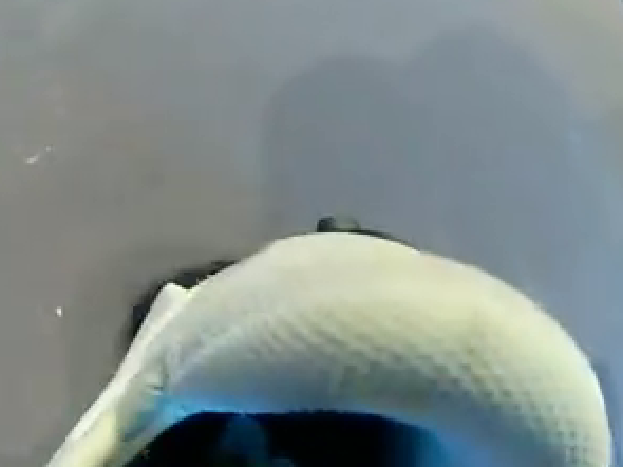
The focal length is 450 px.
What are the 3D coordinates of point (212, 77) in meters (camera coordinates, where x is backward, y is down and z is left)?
(-0.159, -0.060, 0.035)

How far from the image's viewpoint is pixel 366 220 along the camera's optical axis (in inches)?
6.39

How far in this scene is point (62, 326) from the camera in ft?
0.405

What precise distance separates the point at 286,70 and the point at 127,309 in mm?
109

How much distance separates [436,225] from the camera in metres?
0.171

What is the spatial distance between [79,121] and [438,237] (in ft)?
0.462

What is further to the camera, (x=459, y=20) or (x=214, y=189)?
(x=459, y=20)

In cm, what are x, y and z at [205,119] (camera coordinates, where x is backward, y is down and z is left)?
(-15.4, -4.2, 3.6)

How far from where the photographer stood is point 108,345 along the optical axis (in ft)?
0.415

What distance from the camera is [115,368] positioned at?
12.5 centimetres

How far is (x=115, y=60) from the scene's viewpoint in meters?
0.151

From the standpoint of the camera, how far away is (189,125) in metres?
0.152

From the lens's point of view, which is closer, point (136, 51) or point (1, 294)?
point (1, 294)

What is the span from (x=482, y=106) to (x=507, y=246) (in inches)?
2.57

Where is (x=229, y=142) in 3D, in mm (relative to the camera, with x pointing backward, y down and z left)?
(-154, -33, 28)

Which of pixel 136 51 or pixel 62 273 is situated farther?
pixel 136 51

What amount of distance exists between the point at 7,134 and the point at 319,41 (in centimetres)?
13.0

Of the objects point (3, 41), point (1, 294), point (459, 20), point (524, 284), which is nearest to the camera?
point (1, 294)

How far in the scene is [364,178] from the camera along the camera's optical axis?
16.6cm

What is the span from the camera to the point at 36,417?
11.3cm

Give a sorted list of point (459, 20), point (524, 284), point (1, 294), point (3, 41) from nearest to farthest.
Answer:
point (1, 294), point (3, 41), point (524, 284), point (459, 20)

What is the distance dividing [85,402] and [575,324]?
212 mm

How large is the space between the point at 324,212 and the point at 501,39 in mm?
158
